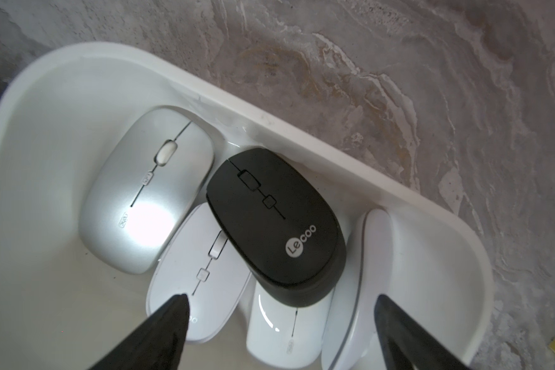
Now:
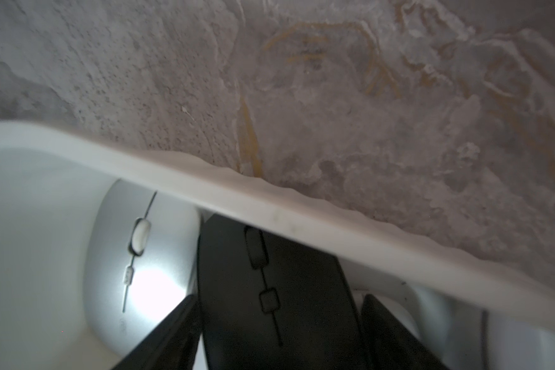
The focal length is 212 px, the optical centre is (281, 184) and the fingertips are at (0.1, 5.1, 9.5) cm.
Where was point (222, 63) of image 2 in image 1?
[210, 60]
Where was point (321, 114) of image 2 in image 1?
[274, 104]
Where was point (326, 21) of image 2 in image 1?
[280, 47]
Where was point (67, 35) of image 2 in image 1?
[85, 15]
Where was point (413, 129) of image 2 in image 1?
[328, 121]
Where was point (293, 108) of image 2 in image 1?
[256, 98]
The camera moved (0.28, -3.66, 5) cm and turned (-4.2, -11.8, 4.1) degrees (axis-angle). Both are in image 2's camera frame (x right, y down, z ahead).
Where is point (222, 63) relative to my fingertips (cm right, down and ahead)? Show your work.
Match in image 1: (210, 60)
Lens distortion: small
With the camera's turn undone = (210, 60) rotated by (4.2, 11.8, -4.1) degrees = (245, 49)
Shift in x = 245 - 222 = 23 px
Pixels from centre = 245 - 281 = -36 px
Depth = (focal length · move right - pixels from centre · move ahead) / shift = (212 · 0.28 - (-36) · 5) / 23 = (59.36 - (-180)) / 23 = 239.36 / 23 = 10.4 cm
Right of the camera ≈ -2.9 cm
Down from the camera ≈ -5.6 cm
Offset = (right, down, depth) - fingertips = (-2.9, -5.6, 10.4) - (0.1, 5.1, 9.5) = (-3.0, -10.7, 0.9) cm
Is that point where the fingertips would close? no
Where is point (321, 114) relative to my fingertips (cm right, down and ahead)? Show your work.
Match in image 1: (274, 104)
Lens distortion: small, but non-square pixels can throw off triangulation
Estimated depth ≈ 10.2 cm
Right of the camera ≈ 1.9 cm
Down from the camera ≈ -3.2 cm
Offset = (right, down, depth) - fingertips = (1.9, -3.2, 10.2) - (0.1, 5.1, 9.5) = (1.8, -8.3, 0.7) cm
Is that point where the fingertips would close? no
